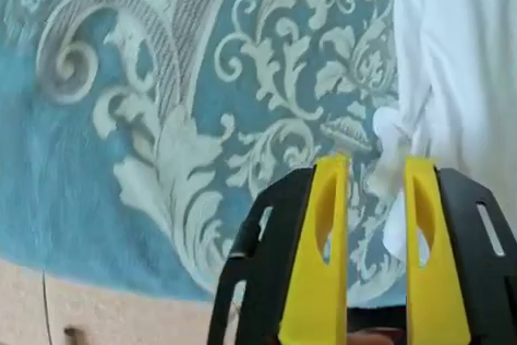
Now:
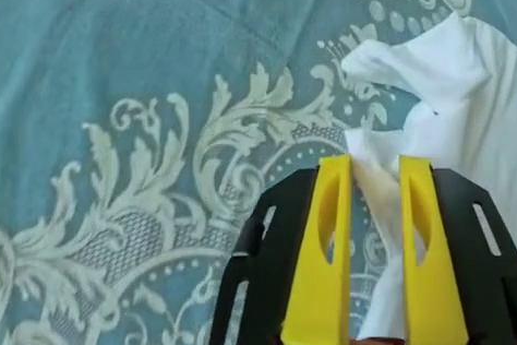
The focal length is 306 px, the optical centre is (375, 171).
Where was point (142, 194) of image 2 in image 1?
out of view
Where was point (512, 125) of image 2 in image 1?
out of view
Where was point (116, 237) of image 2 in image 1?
out of view
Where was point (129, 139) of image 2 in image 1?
out of view
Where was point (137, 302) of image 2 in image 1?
out of view
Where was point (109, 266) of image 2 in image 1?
out of view
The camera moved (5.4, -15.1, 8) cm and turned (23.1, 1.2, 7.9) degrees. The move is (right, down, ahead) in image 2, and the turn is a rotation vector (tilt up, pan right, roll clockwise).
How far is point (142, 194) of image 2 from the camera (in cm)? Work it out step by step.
Match in image 1: out of view, so can't triangulate
Estimated depth ≈ 12.5 cm
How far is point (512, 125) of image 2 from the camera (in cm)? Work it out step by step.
Match in image 1: out of view, so can't triangulate
Estimated depth ≈ 34.1 cm
